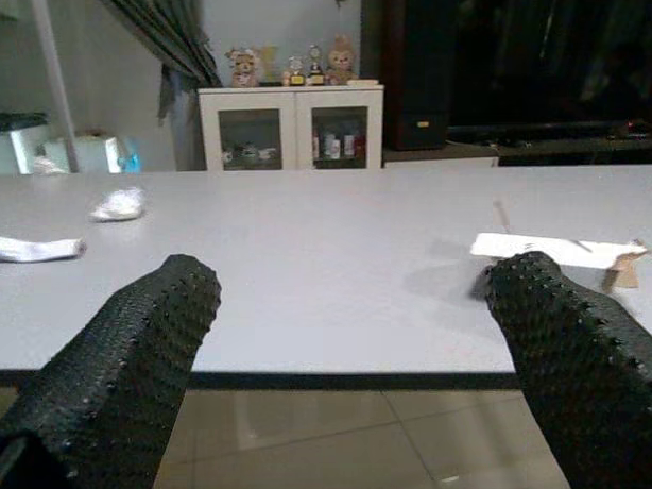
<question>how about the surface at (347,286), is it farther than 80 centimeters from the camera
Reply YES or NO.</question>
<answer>NO</answer>
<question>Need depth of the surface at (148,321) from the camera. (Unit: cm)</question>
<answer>Roughly 7.0 centimeters.</answer>
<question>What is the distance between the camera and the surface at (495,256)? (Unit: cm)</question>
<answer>Maybe 36.7 centimeters.</answer>
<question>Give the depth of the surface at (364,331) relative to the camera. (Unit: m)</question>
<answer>The surface at (364,331) sits about 0.331 meters away.</answer>
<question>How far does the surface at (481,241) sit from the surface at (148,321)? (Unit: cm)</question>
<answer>They're about 36.3 centimeters apart.</answer>
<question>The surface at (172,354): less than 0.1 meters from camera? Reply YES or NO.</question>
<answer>YES</answer>
